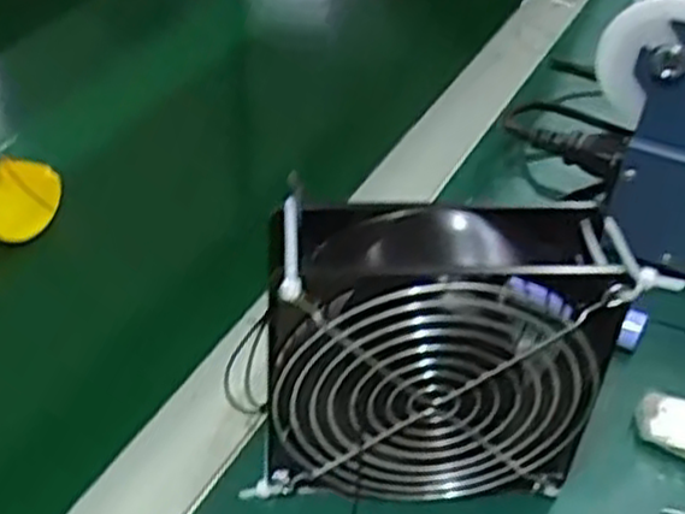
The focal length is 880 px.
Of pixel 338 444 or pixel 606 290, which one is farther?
pixel 338 444

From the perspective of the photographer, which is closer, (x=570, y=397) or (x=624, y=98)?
(x=570, y=397)

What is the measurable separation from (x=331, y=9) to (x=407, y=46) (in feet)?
0.375

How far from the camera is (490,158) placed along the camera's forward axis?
1.820 feet

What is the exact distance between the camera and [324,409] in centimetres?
32.4

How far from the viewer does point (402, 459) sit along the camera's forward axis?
1.130ft

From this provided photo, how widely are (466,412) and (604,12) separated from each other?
0.489m

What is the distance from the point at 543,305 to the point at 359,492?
116 millimetres

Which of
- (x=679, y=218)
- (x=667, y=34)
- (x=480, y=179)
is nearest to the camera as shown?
(x=667, y=34)

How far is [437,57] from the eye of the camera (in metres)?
1.200

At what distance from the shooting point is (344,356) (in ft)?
0.999

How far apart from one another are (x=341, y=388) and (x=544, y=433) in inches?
3.22

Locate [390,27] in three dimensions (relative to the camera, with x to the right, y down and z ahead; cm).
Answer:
(6.3, -30.5, 118.5)

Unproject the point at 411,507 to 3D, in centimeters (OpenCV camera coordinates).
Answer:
(2.7, 10.1, 35.9)

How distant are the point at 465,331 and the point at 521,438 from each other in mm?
64

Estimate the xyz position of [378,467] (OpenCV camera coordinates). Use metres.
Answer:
(0.014, 0.083, 0.347)

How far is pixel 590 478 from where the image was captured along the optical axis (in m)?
0.381

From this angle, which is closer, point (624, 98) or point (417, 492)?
point (417, 492)

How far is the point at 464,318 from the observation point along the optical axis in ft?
0.978

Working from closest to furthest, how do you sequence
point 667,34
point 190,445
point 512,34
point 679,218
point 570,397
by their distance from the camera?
point 570,397
point 190,445
point 667,34
point 679,218
point 512,34

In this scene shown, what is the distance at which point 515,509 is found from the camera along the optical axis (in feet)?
1.192

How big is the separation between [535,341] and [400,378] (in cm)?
4.8

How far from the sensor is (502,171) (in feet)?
1.779
